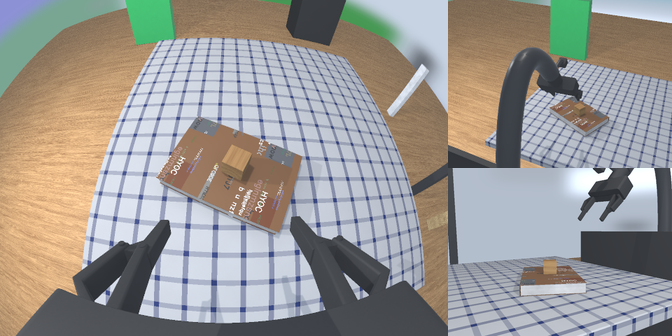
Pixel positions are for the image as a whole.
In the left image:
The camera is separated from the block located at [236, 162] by 0.307 metres.
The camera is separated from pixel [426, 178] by 0.867 metres.
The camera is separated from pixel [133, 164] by 0.373 metres.
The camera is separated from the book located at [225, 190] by 0.325 metres.
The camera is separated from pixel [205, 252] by 0.301 metres.
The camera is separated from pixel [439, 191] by 1.089 metres.
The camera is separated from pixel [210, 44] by 0.603 metres.
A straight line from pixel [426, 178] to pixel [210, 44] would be 1.663 metres long.
